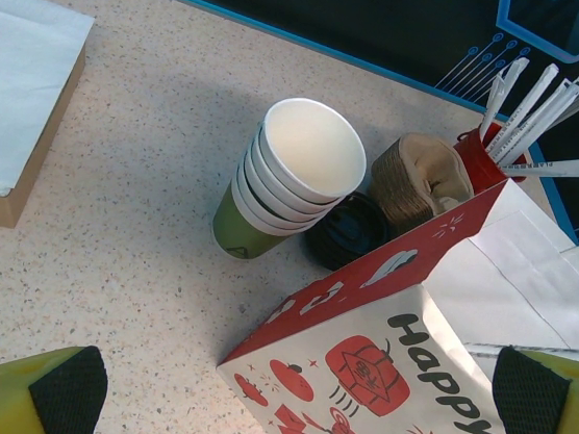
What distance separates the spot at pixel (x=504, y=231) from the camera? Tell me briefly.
Roughly 24.5 centimetres.
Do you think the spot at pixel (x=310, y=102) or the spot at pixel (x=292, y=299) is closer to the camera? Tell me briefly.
It's the spot at pixel (x=310, y=102).
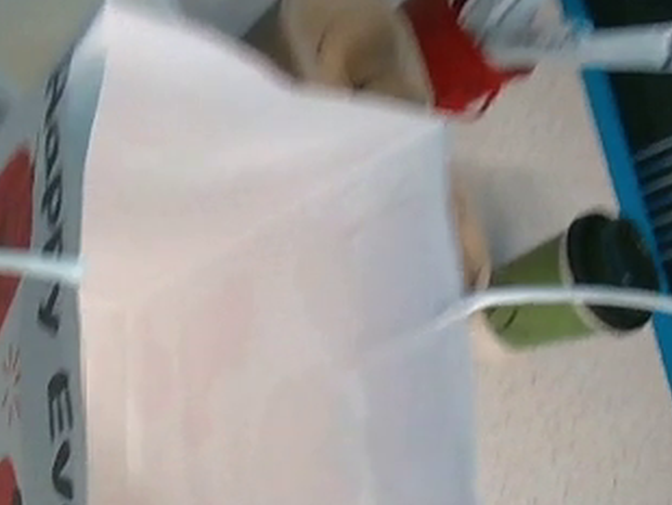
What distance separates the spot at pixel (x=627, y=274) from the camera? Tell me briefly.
Roughly 58.3 centimetres.
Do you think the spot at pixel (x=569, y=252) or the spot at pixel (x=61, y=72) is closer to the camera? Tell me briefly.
It's the spot at pixel (x=61, y=72).
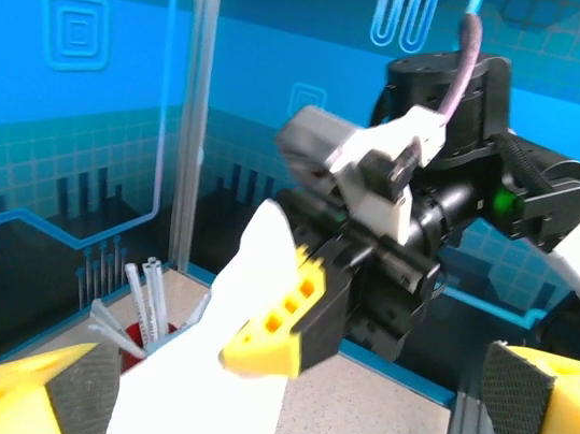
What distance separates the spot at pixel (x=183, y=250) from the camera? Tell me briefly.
Roughly 108.4 centimetres.
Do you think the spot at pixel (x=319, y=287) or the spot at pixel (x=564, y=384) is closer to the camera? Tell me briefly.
It's the spot at pixel (x=564, y=384).
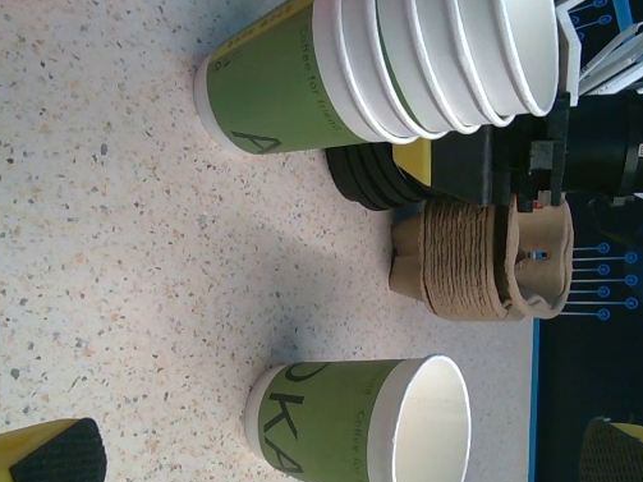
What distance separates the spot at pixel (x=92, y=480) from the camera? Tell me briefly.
Roughly 8.9 centimetres.
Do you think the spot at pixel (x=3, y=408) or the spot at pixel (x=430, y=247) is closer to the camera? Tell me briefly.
It's the spot at pixel (x=3, y=408).
